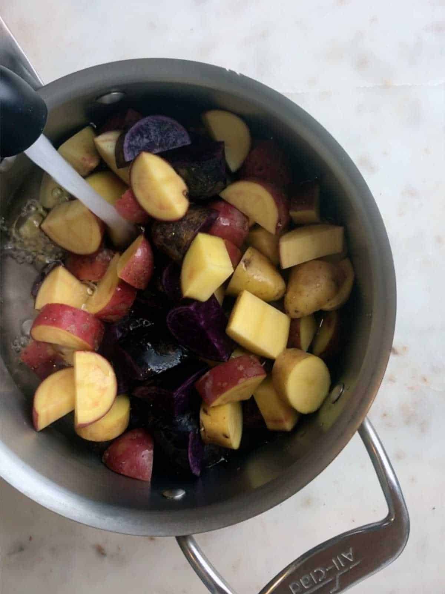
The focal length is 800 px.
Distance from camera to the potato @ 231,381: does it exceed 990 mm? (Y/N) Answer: N.
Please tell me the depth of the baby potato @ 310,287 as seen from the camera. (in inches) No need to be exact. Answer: I'd say 18 in.
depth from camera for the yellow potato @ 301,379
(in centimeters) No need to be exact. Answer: The camera is 44 cm from the yellow potato @ 301,379.
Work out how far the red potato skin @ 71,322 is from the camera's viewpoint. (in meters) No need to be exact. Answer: Estimated at 0.45 m.
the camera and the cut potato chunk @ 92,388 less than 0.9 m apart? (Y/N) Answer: Y.
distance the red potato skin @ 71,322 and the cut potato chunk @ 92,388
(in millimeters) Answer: roughly 39 mm
